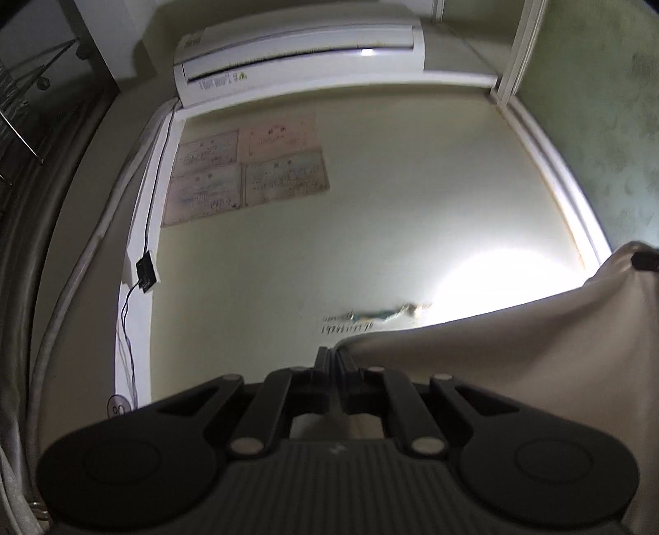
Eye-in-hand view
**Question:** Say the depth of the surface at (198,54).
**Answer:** approximately 0.898 metres

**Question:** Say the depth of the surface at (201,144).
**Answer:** approximately 1.072 metres

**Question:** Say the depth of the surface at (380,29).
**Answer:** approximately 0.891 metres

